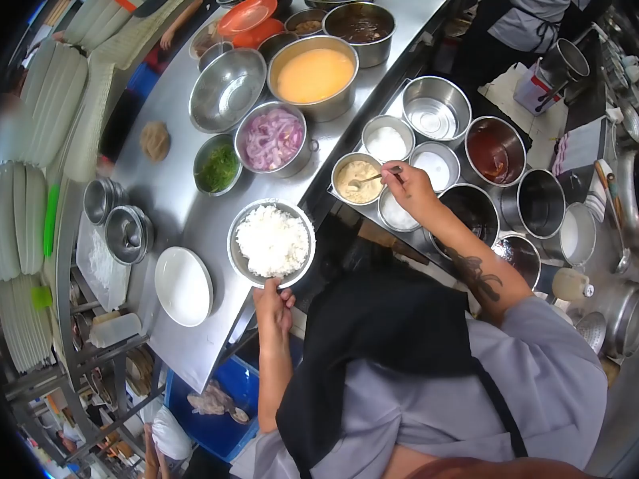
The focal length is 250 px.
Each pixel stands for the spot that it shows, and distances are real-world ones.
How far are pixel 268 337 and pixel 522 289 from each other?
0.45 meters

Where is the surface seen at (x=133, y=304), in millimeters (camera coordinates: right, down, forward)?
(-698, 240, 701)

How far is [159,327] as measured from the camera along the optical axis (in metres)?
0.70

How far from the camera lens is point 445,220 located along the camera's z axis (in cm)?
36.8

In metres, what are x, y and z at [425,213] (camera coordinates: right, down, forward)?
(0.173, -0.043, 0.379)

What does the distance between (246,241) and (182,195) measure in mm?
320

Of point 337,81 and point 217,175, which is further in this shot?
point 217,175

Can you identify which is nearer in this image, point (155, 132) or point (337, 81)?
point (337, 81)

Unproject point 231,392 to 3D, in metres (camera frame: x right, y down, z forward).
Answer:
(-0.688, 1.146, 1.515)

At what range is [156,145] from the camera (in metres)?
0.61

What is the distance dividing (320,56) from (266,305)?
54.6 centimetres

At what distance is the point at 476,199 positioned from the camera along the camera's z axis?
0.54m

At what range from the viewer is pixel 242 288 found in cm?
61.5

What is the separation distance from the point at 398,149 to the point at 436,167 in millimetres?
111

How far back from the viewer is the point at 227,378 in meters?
1.44

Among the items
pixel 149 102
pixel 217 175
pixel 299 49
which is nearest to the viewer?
pixel 299 49

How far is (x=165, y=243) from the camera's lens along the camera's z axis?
0.66 metres

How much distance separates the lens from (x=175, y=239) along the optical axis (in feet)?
2.12

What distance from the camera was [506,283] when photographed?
12.57 inches

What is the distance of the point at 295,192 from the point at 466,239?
1.267ft

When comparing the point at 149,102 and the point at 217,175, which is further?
the point at 149,102

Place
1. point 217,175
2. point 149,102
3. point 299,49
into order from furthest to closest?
point 149,102 > point 217,175 > point 299,49

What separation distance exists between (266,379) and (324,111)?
23.17 inches
